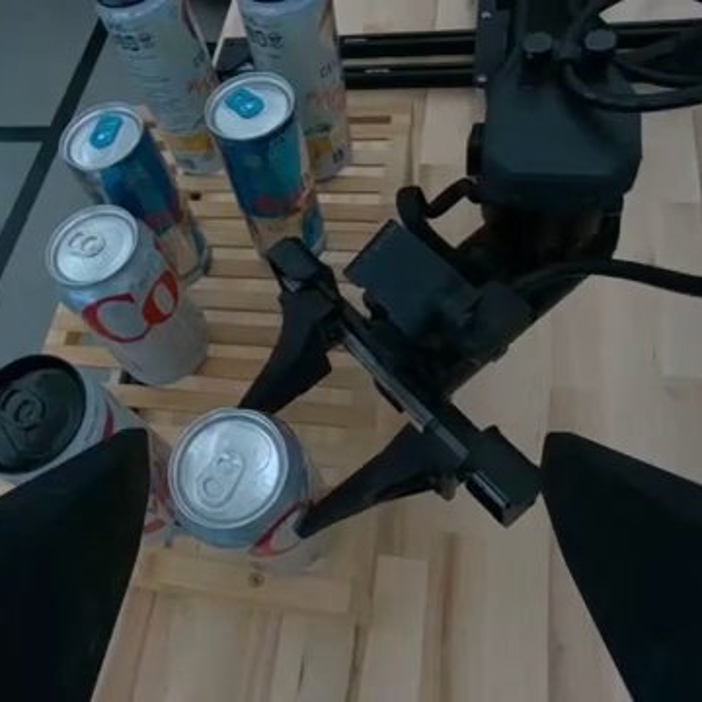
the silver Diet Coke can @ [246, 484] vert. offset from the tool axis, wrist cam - 0.086 meters down
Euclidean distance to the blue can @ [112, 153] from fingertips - 0.307 meters
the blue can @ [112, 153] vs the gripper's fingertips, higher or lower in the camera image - higher
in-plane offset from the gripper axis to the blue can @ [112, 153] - 0.121 meters left and 0.042 meters up
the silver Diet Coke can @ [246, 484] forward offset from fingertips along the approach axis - 0.137 meters
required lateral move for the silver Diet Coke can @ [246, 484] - left
